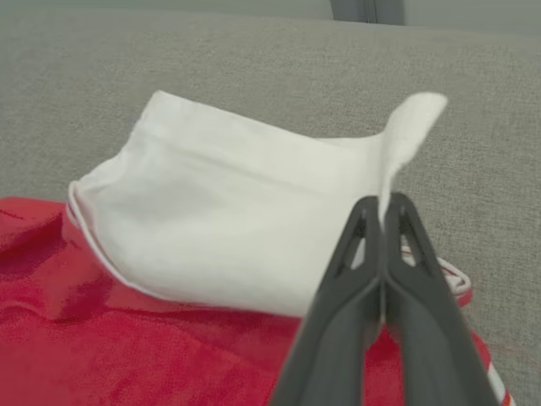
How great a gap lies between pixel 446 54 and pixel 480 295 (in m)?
0.187

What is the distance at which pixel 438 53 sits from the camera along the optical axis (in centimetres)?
30.9

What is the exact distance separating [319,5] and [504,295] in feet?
1.887

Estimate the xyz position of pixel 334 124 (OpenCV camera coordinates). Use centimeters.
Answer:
(3.9, -4.8, 27.8)

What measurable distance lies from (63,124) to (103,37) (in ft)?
0.370

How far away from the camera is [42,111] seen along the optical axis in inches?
14.22

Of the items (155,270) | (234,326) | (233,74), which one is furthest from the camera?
(233,74)

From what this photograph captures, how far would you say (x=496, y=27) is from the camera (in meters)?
0.574

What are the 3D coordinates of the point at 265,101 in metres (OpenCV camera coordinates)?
(-0.003, -0.067, 0.307)

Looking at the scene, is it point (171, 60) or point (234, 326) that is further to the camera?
point (171, 60)

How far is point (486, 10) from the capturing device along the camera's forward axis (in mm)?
562

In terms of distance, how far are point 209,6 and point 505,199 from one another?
25.58 inches

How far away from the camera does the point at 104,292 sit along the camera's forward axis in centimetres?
24.5

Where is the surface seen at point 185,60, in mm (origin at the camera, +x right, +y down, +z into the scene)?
(-63, -109, 361)

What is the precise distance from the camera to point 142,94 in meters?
0.343

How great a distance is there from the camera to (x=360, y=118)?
27.6 centimetres

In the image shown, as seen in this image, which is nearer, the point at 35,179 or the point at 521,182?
the point at 521,182

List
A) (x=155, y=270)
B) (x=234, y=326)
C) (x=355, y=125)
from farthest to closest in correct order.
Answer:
(x=355, y=125), (x=234, y=326), (x=155, y=270)

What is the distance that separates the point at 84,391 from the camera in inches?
8.88

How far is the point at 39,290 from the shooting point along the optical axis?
257 millimetres

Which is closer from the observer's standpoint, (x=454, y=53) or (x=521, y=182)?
(x=521, y=182)

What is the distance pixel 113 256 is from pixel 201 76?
208 mm

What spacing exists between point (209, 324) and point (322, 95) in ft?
0.521
